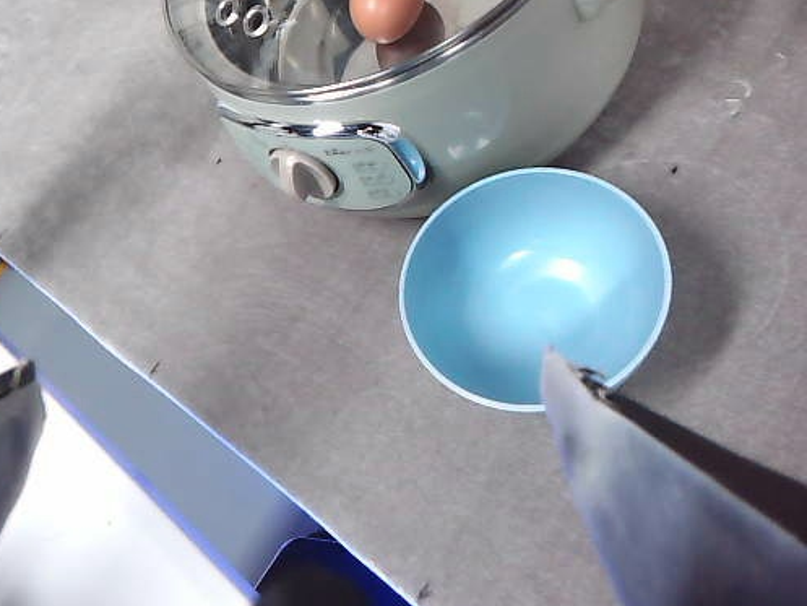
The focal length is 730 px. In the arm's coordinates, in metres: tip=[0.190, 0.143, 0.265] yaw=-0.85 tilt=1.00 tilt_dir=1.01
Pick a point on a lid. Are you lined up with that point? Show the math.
Lid: at (257, 13)
Spot straight below the gripper: (521, 583)
Gap right in the picture ≈ -0.092 m
Gap up in the picture ≈ 0.297 m
Picture right, in the arm's axes = (cos(yaw), sin(yaw)) = (cos(-0.85), sin(-0.85)) = (0.660, -0.751)
Picture up, in the arm's axes = (-sin(yaw), cos(yaw)) = (0.751, 0.660)
Move = gap right * picture right + gap up * picture up = -0.092 * (0.660, -0.751) + 0.297 * (0.751, 0.660) = (0.162, 0.265) m
Goal = tip + move = (0.190, 0.143) + (0.162, 0.265) = (0.352, 0.408) m
Distance to move = sqrt(0.162^2 + 0.265^2) = 0.311 m
Lined up (within 0.02 m)? 0.311 >= 0.02, so no
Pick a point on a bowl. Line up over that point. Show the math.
Bowl: at (538, 259)
Spot straight below the gripper: (521, 583)
Gap right in the picture ≈ 0.036 m
Gap up in the picture ≈ 0.150 m
Picture right, in the arm's axes = (cos(yaw), sin(yaw)) = (cos(-0.85), sin(-0.85)) = (0.660, -0.751)
Picture up, in the arm's axes = (-sin(yaw), cos(yaw)) = (0.751, 0.660)
Move = gap right * picture right + gap up * picture up = 0.036 * (0.660, -0.751) + 0.150 * (0.751, 0.660) = (0.136, 0.072) m
Goal = tip + move = (0.190, 0.143) + (0.136, 0.072) = (0.326, 0.215) m
Distance to move = sqrt(0.136^2 + 0.072^2) = 0.154 m
Already lined up (within 0.02 m)? 0.154 >= 0.02, so no
